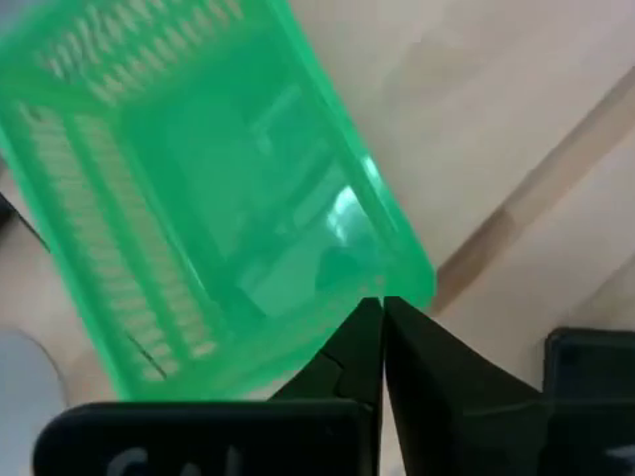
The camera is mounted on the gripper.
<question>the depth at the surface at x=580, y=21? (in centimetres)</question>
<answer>16.3 cm.</answer>
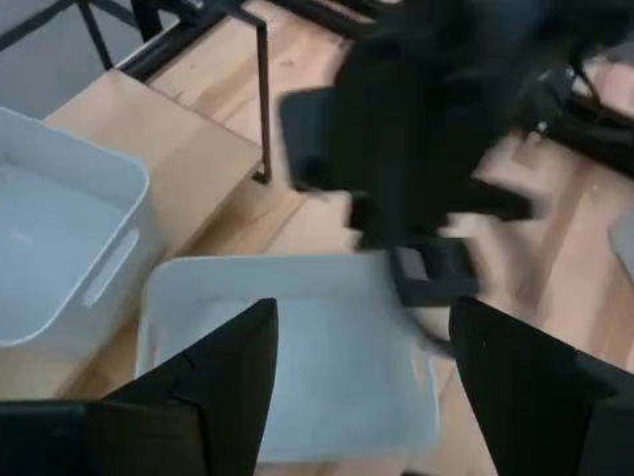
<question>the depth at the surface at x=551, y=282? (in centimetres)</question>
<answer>41.4 cm.</answer>
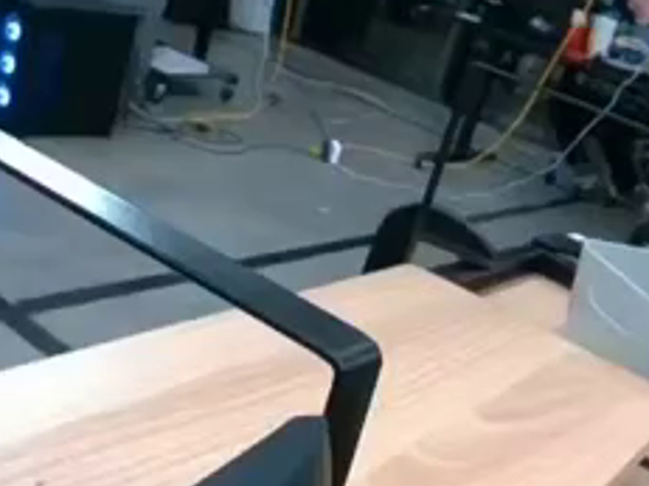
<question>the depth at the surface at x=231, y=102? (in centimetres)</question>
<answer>422.0 cm.</answer>
